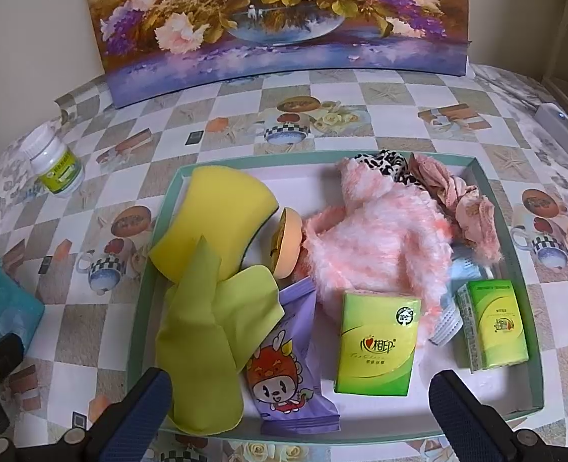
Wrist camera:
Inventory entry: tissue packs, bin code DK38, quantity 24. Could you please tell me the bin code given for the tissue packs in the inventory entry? Bin code DK38
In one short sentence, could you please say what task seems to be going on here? A robot or hand-held gripper seems to be about to pick up or sort the assorted items on the table.
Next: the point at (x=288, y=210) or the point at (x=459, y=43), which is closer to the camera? The point at (x=288, y=210).
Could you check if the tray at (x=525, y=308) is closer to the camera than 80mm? Nope
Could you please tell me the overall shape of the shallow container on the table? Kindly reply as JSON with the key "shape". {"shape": "rectangular"}
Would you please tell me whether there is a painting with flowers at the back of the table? Yes, there is.
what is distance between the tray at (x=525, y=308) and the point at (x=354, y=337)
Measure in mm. It's about 139mm.
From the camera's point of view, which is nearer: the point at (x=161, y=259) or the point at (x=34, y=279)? It's the point at (x=161, y=259).
